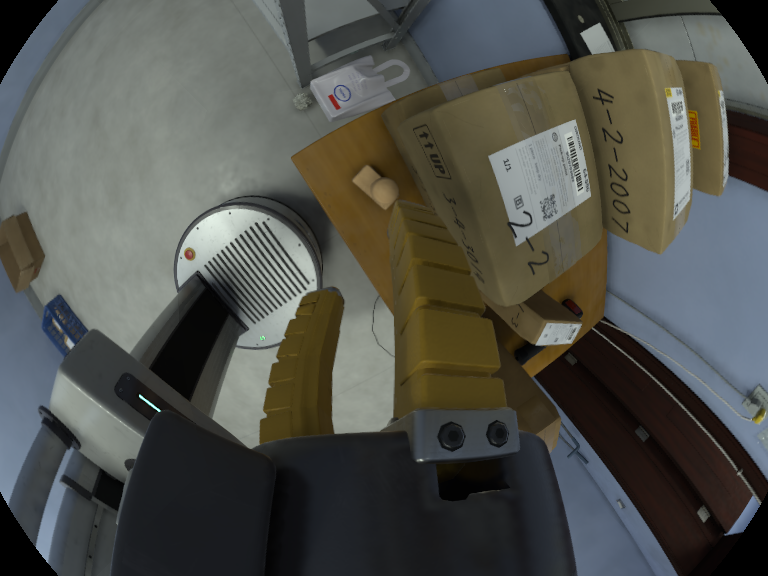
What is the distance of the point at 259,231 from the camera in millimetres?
746

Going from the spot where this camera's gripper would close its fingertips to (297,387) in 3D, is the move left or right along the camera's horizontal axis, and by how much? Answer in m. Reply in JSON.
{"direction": "left", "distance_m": 0.035}

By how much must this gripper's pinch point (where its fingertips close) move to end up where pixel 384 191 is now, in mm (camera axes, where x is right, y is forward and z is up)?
(-1, 130, 104)

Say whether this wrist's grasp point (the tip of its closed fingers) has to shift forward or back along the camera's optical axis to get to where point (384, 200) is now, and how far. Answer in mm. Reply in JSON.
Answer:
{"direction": "forward", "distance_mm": 138}

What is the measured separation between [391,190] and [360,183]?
66 millimetres

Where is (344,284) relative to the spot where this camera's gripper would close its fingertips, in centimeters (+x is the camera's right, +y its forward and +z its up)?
(-17.9, 102.3, 1.5)

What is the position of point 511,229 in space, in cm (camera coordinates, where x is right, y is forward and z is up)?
(10.7, 19.9, 4.9)

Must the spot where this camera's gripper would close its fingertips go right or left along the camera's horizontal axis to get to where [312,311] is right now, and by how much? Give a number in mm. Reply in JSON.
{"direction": "left", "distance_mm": 38}

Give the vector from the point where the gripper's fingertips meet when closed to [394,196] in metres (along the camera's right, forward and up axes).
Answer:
(0.010, 0.138, 0.101)

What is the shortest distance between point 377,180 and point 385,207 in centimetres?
6.7

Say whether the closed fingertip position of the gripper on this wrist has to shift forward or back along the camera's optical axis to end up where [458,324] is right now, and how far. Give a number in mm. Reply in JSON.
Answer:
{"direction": "back", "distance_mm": 92}

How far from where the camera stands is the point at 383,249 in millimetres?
385

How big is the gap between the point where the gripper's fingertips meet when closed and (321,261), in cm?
88.3

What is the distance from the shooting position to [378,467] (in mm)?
32

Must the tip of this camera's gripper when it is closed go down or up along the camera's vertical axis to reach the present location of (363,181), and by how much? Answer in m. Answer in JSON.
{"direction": "up", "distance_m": 0.137}

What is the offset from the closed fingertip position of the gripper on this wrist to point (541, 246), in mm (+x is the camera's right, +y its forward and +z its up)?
(147, 74, 39)

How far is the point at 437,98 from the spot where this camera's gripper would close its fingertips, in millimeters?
225

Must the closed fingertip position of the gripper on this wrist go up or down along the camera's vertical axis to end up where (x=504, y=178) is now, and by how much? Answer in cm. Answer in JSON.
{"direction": "up", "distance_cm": 8.5}

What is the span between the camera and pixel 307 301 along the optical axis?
13.8 cm

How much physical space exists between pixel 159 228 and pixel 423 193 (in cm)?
116.6
